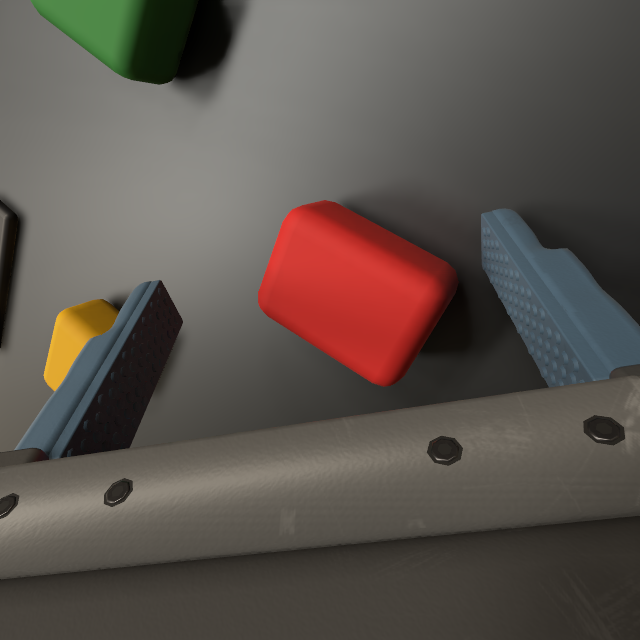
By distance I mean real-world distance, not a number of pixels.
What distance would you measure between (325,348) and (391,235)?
4.6 centimetres

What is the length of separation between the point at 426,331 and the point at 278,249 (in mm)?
56

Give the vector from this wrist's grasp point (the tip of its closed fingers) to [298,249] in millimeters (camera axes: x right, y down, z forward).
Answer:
(-7, -6, -9)

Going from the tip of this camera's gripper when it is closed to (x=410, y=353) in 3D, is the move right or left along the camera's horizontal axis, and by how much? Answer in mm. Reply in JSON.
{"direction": "right", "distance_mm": 30}

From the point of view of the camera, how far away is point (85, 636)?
0.052 m

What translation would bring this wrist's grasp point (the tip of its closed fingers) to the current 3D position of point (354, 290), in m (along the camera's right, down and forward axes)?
(0.012, 0.007, -0.013)

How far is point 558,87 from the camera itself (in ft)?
0.421

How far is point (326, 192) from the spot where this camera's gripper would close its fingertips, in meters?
0.037

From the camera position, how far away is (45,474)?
0.248 ft

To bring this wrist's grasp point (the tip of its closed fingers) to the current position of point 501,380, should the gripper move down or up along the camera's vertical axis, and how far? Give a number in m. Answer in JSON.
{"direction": "down", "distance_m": 0.040}

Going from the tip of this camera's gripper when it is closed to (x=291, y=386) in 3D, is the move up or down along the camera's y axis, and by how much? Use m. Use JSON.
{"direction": "down", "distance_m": 0.049}

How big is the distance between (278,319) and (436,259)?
59 mm

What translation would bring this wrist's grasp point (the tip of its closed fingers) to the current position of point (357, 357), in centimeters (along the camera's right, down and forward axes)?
(1.3, 3.0, -0.5)

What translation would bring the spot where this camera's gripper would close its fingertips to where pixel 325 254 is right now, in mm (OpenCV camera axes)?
(2, -4, -13)

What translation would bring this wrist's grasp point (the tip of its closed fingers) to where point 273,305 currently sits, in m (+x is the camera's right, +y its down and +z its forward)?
(-0.016, 0.012, 0.003)

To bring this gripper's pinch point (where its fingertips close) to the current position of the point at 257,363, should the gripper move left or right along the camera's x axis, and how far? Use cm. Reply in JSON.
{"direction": "left", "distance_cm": 3.0}

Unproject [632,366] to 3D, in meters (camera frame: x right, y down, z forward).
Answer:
(0.056, 0.008, 0.078)

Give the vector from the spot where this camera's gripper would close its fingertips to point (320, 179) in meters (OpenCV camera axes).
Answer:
(0.001, -0.038, 0.016)

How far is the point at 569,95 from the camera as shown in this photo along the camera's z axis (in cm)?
12.8

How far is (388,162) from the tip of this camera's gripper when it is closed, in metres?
0.047
